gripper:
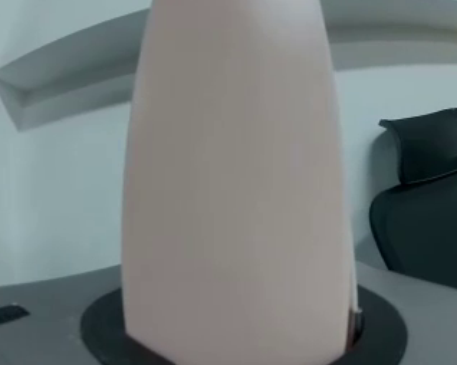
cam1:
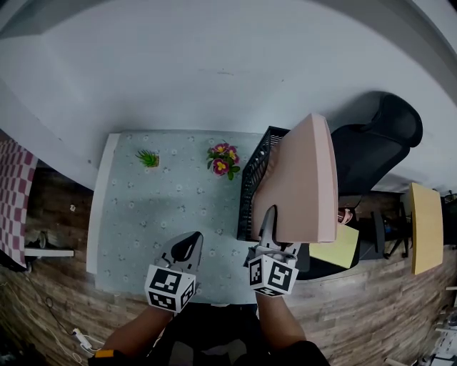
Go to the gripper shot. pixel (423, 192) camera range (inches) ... 13.8
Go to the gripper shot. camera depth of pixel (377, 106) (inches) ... 18.8
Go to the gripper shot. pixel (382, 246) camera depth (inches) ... 13.1
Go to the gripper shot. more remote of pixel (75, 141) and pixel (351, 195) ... pixel (75, 141)
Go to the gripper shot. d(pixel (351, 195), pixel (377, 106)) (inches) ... 10.1
